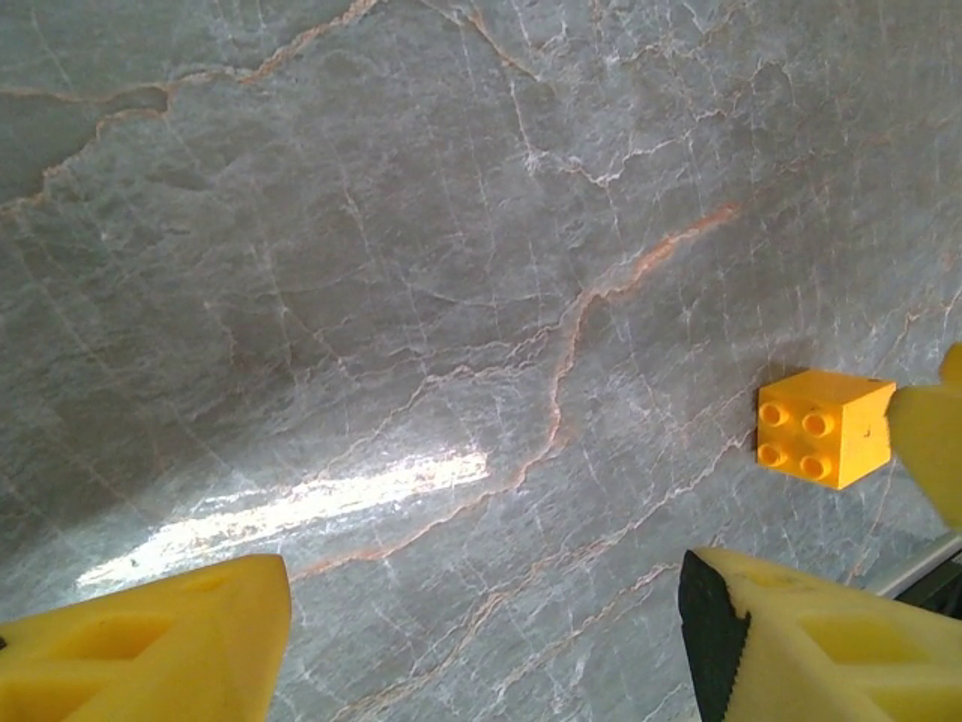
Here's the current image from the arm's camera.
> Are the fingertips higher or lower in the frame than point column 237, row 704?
The fingertips are higher in the frame.
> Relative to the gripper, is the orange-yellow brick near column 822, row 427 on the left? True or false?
false
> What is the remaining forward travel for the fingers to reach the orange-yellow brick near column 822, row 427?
4.2 inches in the pointing direction.
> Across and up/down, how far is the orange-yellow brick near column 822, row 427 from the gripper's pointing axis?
You'd move 4.7 inches right and 1.5 inches down.
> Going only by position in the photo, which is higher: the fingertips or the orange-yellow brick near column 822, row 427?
The orange-yellow brick near column 822, row 427 is higher in the photo.
